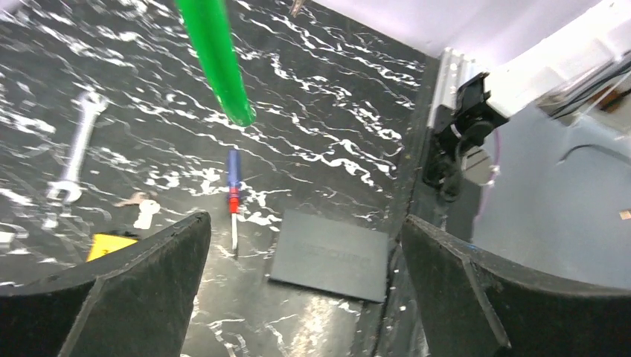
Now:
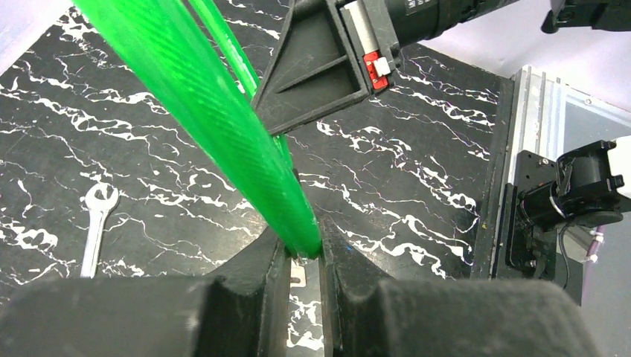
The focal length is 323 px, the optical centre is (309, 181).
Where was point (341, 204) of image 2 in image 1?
[291, 126]
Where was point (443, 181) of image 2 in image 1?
[376, 119]
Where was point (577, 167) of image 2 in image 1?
[466, 93]
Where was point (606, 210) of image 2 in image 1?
[483, 120]
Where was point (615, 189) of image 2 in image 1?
[485, 100]
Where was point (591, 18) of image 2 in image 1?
moved
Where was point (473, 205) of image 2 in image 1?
[398, 138]
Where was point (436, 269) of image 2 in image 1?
[365, 179]
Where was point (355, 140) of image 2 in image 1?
[305, 84]
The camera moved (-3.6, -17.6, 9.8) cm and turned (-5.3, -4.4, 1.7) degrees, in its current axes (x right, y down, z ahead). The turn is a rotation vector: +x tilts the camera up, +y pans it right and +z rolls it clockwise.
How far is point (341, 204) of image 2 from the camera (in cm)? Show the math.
Same point in image 1: (291, 126)
Lens distortion: small
Without the rotation = (291, 126) rotated by (5.3, 4.4, -1.7) degrees = (314, 95)
Parallax in y = 95 - 204 = -109 px
Pixels from centre = 95 - 181 = -86 px
Depth = (focal length × move down - pixels from centre × move ahead) / parallax = (323 × (-17.6) - (-86) × 9.8) / (-109) = (-5684.8 - (-842.8)) / (-109) = -4842 / (-109) = 44.4 cm
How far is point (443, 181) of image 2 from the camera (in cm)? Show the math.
Same point in image 1: (376, 119)
Lens distortion: small
Without the rotation = (376, 119) rotated by (5.3, 4.4, -1.7) degrees = (402, 83)
Parallax in y = 83 - 181 = -98 px
Pixels from centre = 83 - 181 = -98 px
Depth = (focal length × move down - pixels from centre × move ahead) / parallax = (323 × (-17.6) - (-98) × 9.8) / (-98) = (-5684.8 - (-960.4)) / (-98) = -4724.4 / (-98) = 48.2 cm
